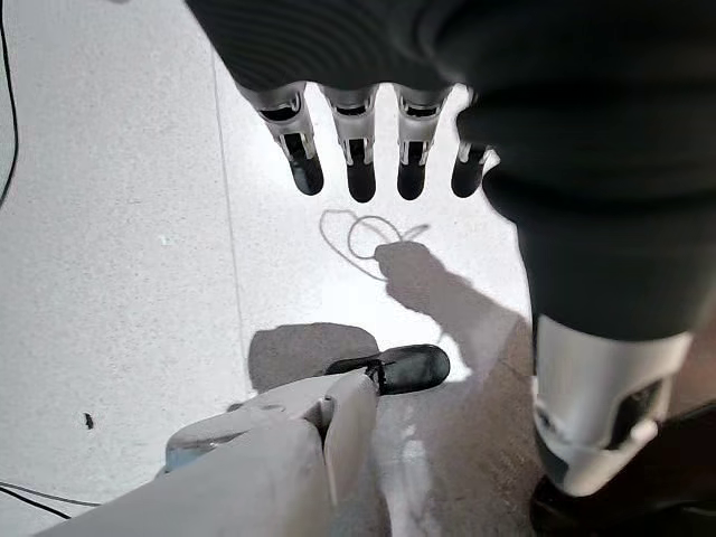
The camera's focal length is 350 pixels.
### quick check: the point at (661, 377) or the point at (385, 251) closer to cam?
the point at (661, 377)

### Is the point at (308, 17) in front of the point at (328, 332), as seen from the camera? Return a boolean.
true

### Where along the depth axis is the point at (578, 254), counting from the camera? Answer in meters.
~0.064m

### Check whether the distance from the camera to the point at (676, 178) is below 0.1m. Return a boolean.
true

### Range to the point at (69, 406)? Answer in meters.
~0.557m

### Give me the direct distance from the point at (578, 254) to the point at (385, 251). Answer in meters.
~0.499m

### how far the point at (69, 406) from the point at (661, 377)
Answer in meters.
~0.738m

